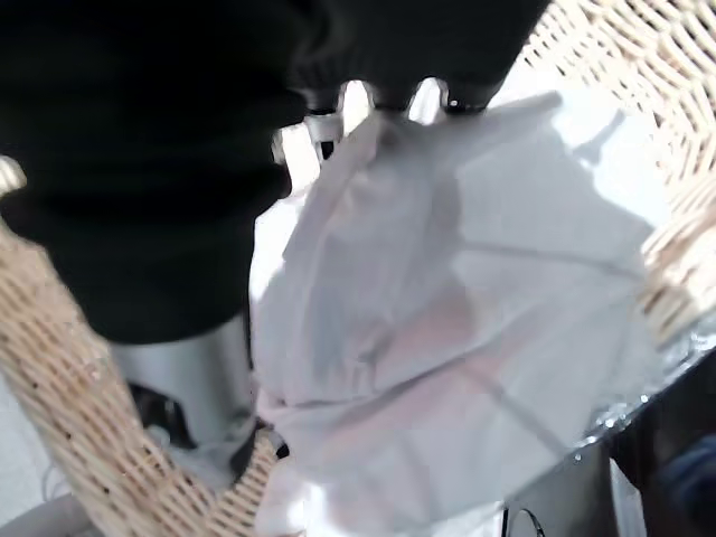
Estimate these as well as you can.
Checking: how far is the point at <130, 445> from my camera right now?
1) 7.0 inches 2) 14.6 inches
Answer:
1
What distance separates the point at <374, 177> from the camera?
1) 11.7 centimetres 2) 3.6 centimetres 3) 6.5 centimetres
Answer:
1
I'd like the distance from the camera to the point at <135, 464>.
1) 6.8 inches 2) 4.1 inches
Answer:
1
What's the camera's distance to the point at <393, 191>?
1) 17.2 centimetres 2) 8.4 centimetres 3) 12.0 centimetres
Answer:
3
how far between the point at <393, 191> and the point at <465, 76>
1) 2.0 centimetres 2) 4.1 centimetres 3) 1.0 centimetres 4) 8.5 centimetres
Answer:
2
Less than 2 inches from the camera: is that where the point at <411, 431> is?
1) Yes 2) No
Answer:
2
